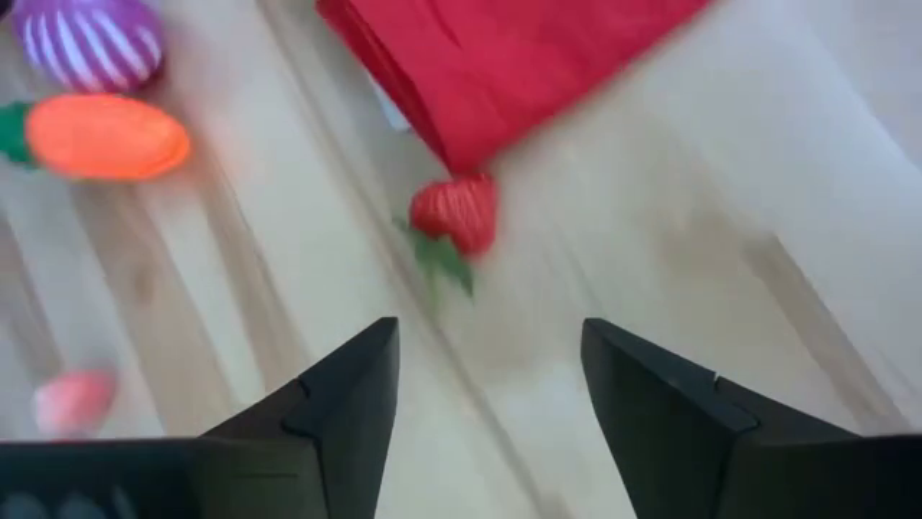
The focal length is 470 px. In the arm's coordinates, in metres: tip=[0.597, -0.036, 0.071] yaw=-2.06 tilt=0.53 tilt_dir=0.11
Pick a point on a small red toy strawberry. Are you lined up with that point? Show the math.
Small red toy strawberry: at (450, 229)
Spot straight below the gripper: (543, 322)
Offset right in the picture ≈ -0.027 m
Offset up in the picture ≈ 0.032 m
Picture right, in the arm's axes = (cos(yaw), sin(yaw)) = (cos(-2.06), sin(-2.06)) = (-0.470, -0.883)
Picture up, in the arm's axes = (-sin(yaw), cos(yaw)) = (0.883, -0.470)
Move = offset right * picture right + offset up * picture up = -0.027 * (-0.470, -0.883) + 0.032 * (0.883, -0.470) = (0.041, 0.009) m
New position = tip + move = (0.597, -0.036) + (0.041, 0.009) = (0.638, -0.027) m
Distance to move = sqrt(0.041^2 + 0.009^2) = 0.042 m
Lined up (within 0.02 m)? 0.042 >= 0.02, so no
